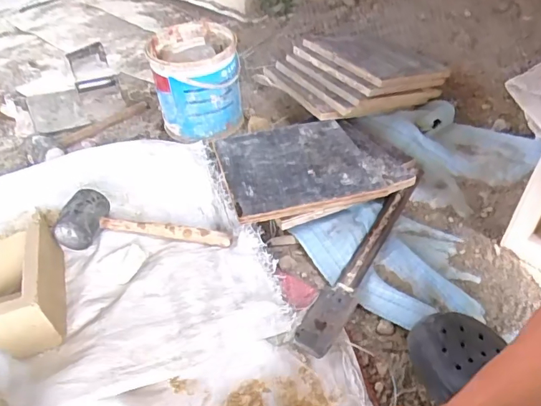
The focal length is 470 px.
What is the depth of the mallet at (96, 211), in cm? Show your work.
Edges: (54, 236), (228, 234)
True size ≈ 29.2 cm
Apparent size = sqrt((228 - 54)^2 + (236 - 234)^2) = 174 px
Distance from the camera = focal length * true size / apparent size = 470 * 29.2 / 174 = 78.9 cm
